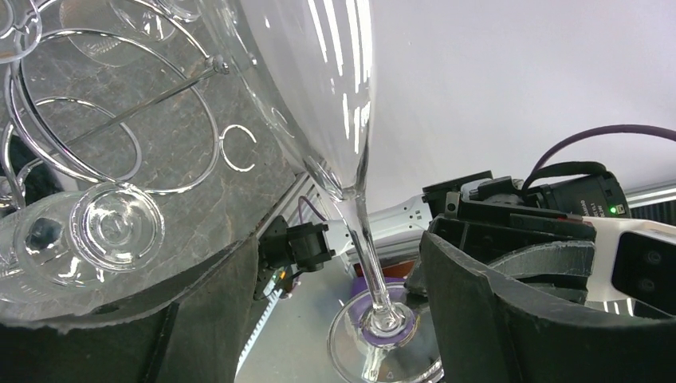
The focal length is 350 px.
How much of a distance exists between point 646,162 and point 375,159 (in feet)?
1.916

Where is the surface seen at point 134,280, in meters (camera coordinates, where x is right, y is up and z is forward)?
(-0.273, -0.114, 0.447)

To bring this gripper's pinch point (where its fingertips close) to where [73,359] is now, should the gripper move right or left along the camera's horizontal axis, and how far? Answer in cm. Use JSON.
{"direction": "left", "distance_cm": 3.7}

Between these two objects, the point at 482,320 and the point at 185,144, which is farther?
the point at 185,144

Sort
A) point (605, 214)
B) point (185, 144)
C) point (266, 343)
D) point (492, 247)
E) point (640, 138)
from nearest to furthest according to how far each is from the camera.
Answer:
point (492, 247) < point (605, 214) < point (185, 144) < point (266, 343) < point (640, 138)

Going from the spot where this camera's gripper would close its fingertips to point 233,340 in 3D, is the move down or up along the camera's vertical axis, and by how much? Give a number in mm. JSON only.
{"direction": "down", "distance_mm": 29}

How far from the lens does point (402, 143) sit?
0.846m

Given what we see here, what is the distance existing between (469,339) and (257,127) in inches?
30.04

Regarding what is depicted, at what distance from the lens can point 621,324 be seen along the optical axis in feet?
0.137

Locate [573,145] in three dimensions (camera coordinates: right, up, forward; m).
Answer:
(0.503, 0.104, 0.749)

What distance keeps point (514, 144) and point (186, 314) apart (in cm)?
83.5

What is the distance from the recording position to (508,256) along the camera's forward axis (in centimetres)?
20.7

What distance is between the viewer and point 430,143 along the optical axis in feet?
2.721

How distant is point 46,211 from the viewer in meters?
0.203

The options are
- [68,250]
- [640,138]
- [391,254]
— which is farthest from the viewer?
[391,254]

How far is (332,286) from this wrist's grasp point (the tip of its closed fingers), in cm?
78.4

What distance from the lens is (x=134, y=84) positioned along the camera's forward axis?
0.524m

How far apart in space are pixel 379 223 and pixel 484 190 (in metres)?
0.284

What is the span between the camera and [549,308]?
6.6cm

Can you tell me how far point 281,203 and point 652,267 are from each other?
2.217 ft

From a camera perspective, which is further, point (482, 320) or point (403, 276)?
point (403, 276)

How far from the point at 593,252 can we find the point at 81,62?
601 mm

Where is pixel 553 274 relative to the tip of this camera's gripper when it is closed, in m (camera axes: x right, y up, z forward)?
(0.134, -0.033, 0.066)

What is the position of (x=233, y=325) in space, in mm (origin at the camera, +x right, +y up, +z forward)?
(-35, -42, 109)

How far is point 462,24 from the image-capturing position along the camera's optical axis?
2.273 ft

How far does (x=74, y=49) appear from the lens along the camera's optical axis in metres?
0.455

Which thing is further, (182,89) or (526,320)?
(182,89)
